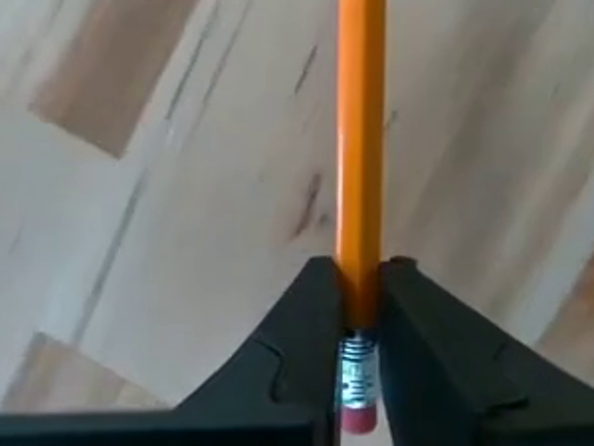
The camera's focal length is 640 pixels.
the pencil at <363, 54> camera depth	0.096 meters
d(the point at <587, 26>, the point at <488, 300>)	0.052 meters
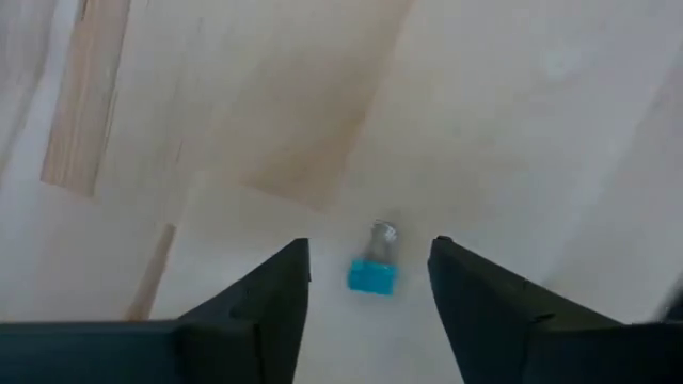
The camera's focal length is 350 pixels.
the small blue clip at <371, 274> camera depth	0.121 meters
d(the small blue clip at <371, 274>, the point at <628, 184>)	0.095 meters
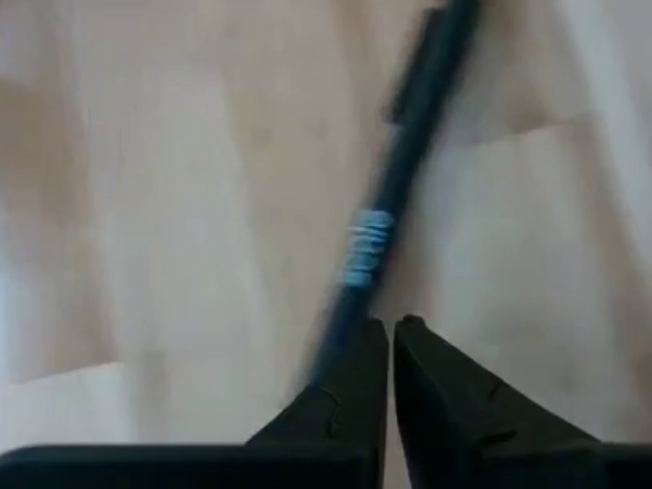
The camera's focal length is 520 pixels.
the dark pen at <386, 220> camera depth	0.117 meters
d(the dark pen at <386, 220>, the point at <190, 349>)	0.058 meters
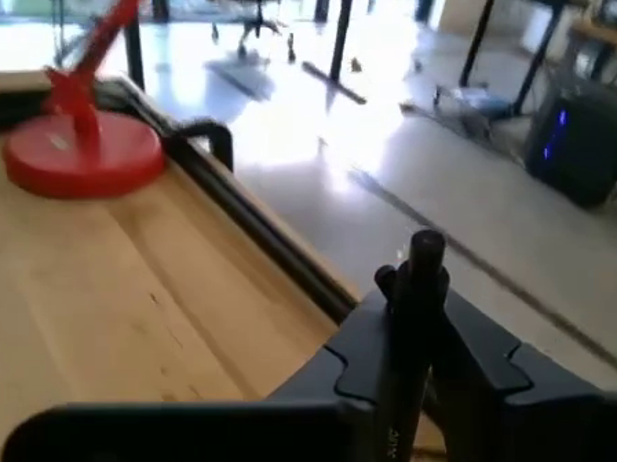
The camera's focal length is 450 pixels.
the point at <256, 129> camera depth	2.476 meters
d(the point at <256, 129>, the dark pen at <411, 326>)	2.468 meters
